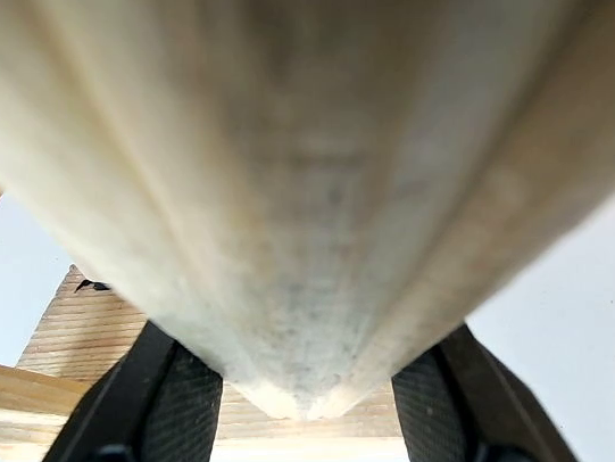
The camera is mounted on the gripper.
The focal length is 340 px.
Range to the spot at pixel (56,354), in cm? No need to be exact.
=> 17 cm
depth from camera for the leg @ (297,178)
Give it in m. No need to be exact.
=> 0.04 m
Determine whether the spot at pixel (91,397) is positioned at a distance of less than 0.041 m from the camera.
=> no
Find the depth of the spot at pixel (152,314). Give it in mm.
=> 59 mm
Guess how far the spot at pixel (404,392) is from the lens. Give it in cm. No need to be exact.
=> 7 cm
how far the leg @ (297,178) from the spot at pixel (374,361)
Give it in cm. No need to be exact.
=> 4 cm
